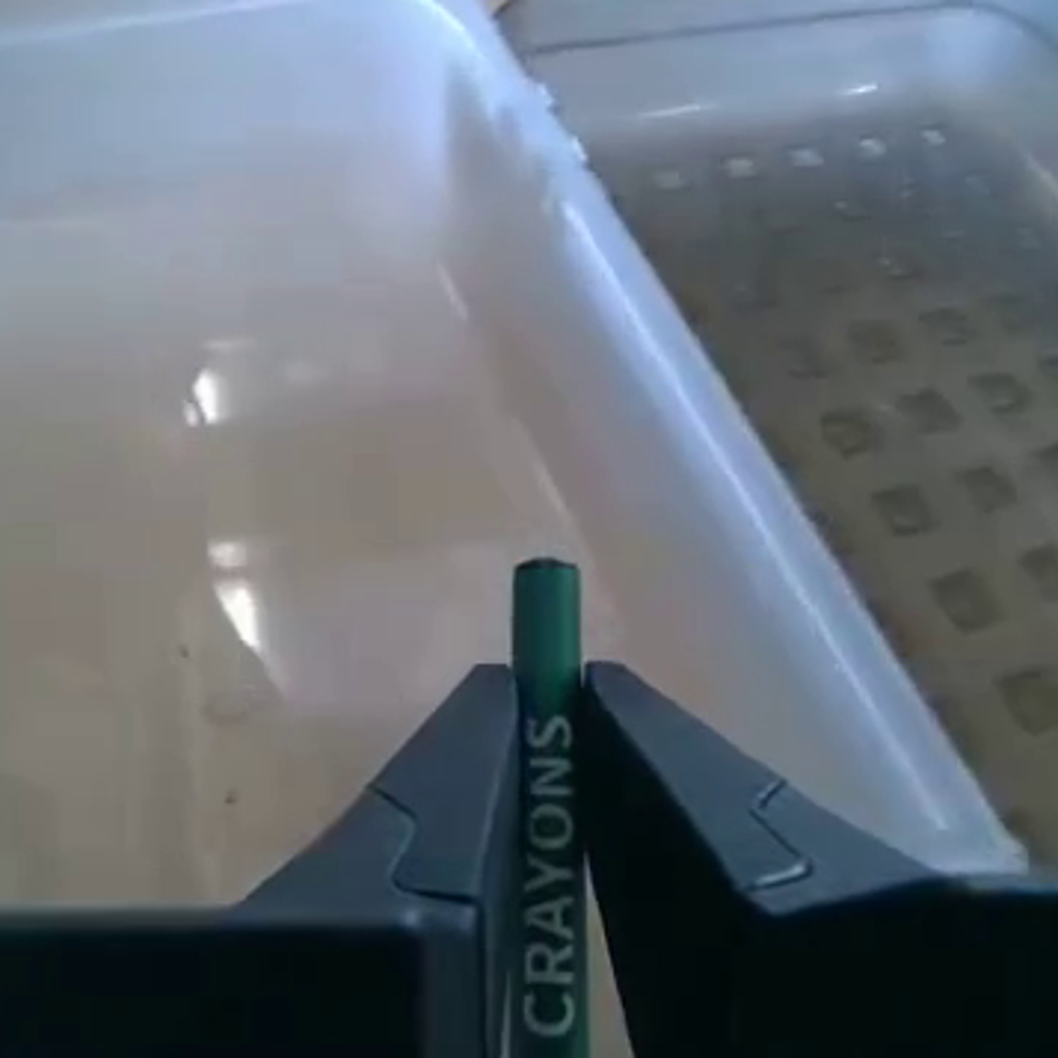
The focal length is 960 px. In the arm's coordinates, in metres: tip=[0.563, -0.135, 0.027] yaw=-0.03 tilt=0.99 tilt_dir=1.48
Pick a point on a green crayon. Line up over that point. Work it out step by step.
Green crayon: at (546, 777)
Spot straight below the gripper: (542, 700)
Error right in the picture ~ -0.003 m
Error up in the picture ~ -0.013 m
Picture right, in the arm's axes = (cos(yaw), sin(yaw)) = (cos(-0.03), sin(-0.03)) = (1.000, -0.030)
Picture up, in the arm's axes = (-sin(yaw), cos(yaw)) = (0.030, 1.000)
Move = error right * picture right + error up * picture up = -0.003 * (1.000, -0.030) + (-0.013) * (0.030, 1.000) = (-0.003, -0.013) m
Goal = tip + move = (0.563, -0.135) + (-0.003, -0.013) = (0.560, -0.148) m
Length of the move = sqrt((-0.003)**2 + (-0.013)**2) = 0.013 m
Lined up before moving (within 0.02 m)? 0.013 < 0.02, so yes
